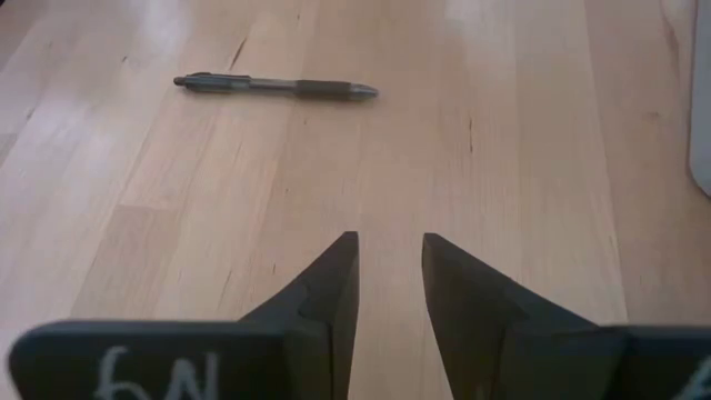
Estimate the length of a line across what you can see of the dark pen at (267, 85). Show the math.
Real span ≈ 14.1 cm
Opposite edges: (173, 80), (376, 92)
Apparent span = sqrt((376 - 173)^2 + (92 - 80)^2) = 203 px
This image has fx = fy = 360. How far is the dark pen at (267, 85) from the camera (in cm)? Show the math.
Depth = focal length * real span / apparent span = 360 * 14.1 / 203 = 25.0 cm
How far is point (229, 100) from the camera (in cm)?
24.2
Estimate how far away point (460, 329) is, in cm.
7.7
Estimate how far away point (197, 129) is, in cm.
23.5
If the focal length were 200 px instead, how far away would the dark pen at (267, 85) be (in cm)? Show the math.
Depth = focal length * real span / apparent span = 200 * 14.1 / 203 = 13.9 cm
